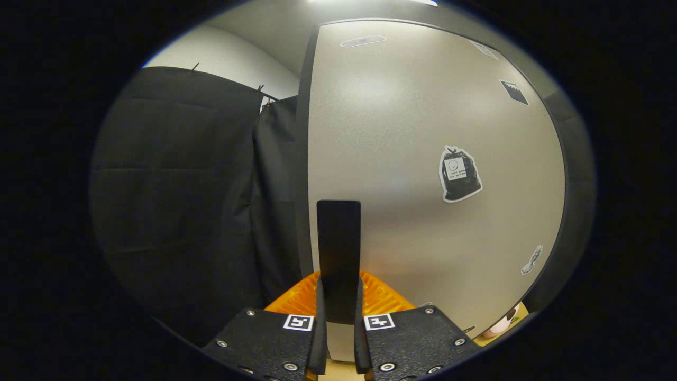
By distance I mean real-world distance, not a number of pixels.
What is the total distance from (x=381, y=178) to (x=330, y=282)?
0.100m

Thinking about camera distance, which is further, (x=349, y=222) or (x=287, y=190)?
(x=287, y=190)

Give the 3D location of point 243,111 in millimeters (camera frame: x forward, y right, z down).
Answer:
(392, -290, -284)

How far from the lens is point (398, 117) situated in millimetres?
122

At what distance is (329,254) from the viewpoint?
0.116 metres

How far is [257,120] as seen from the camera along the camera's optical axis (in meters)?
0.490

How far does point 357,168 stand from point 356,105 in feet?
0.221

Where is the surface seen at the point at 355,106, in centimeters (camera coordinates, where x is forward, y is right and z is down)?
(13.2, 1.4, -8.9)

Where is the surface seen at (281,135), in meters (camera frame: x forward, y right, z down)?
(0.490, -0.187, -0.214)

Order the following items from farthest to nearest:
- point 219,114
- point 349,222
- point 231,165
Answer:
point 231,165 → point 219,114 → point 349,222

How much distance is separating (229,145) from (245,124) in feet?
0.355

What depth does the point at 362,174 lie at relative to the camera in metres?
0.131

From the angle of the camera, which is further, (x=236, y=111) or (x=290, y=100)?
(x=290, y=100)

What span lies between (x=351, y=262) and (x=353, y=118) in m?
0.130

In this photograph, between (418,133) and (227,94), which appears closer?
(418,133)

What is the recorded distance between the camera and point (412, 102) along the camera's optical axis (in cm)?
11.7

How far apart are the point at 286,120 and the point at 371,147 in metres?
0.470

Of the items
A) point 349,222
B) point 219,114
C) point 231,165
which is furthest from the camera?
point 231,165

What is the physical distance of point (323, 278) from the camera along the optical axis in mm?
116

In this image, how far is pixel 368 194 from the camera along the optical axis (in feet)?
0.425

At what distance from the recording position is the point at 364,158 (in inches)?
5.13

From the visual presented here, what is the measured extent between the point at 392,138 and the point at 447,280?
0.490ft

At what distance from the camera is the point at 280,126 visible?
0.490 metres
